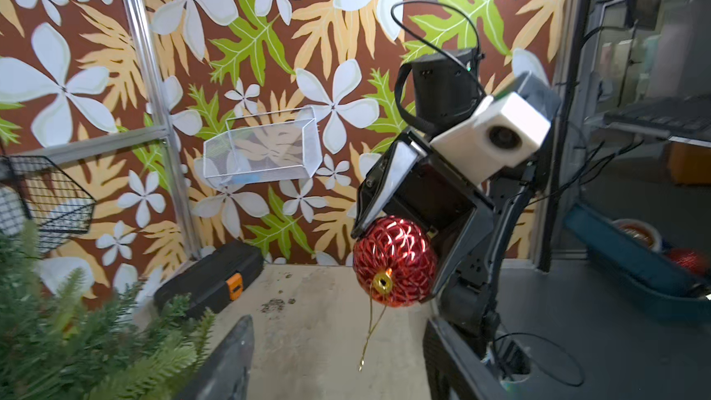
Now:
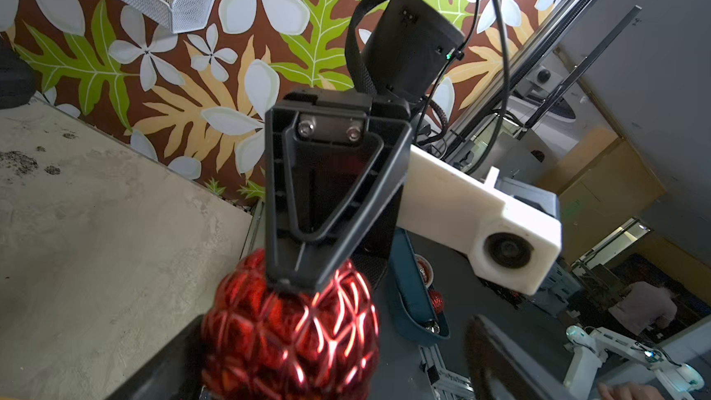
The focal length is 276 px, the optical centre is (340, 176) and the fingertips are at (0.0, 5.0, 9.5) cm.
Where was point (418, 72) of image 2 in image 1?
[453, 95]
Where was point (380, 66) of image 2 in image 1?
[429, 109]
